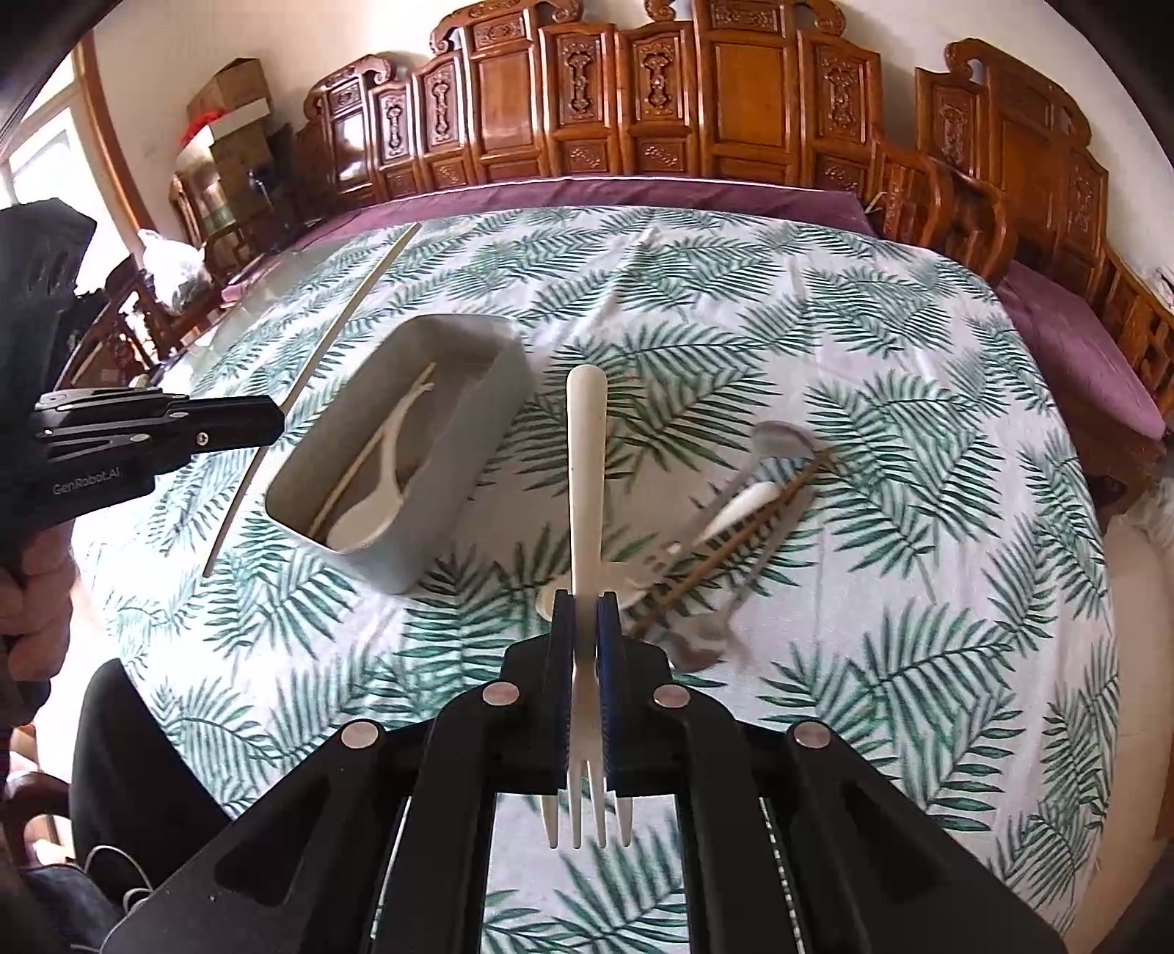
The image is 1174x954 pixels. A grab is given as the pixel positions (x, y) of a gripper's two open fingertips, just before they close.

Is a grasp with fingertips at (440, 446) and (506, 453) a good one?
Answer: Yes

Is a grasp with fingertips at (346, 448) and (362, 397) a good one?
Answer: No

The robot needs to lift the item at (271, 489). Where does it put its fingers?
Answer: [[321, 590], [352, 542]]

